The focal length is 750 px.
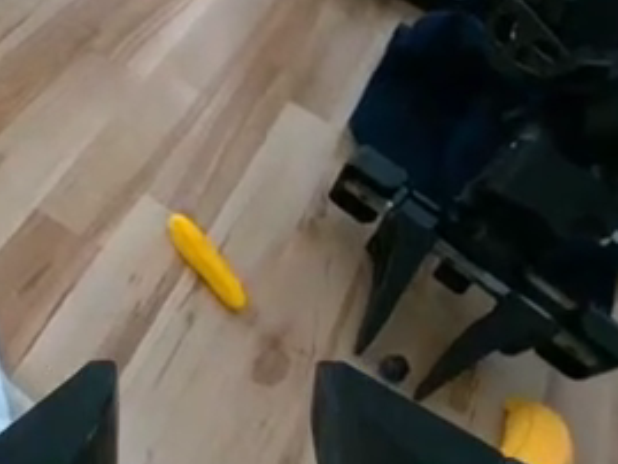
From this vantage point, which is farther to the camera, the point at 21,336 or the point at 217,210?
the point at 217,210

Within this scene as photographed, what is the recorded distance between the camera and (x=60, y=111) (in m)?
0.441

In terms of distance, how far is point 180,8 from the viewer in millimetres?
552

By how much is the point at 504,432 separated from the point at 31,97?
1.102 feet

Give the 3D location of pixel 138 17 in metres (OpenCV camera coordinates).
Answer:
(-0.121, -0.153, 0.526)

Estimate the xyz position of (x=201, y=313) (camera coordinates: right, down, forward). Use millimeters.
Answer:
(-59, 44, 400)

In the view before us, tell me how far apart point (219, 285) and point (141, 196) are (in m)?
0.074

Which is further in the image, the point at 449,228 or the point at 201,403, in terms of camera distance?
the point at 449,228

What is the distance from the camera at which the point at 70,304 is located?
0.366 m

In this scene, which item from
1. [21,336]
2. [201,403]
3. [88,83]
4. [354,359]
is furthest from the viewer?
[88,83]

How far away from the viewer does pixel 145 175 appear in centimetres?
44.0

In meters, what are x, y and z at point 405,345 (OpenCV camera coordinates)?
(0.054, 0.067, 0.450)

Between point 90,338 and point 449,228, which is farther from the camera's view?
point 449,228

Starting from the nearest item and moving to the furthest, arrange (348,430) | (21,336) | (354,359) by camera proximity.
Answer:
(348,430) < (21,336) < (354,359)

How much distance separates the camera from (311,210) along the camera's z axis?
484mm

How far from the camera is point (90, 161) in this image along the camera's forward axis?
427 mm

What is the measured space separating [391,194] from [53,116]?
0.205 meters

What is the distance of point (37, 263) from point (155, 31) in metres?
0.221

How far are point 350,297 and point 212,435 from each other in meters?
0.132

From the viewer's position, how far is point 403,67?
599mm

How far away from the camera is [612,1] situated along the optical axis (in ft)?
1.507

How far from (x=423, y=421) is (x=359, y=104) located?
49.1cm

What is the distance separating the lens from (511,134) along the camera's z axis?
490 millimetres
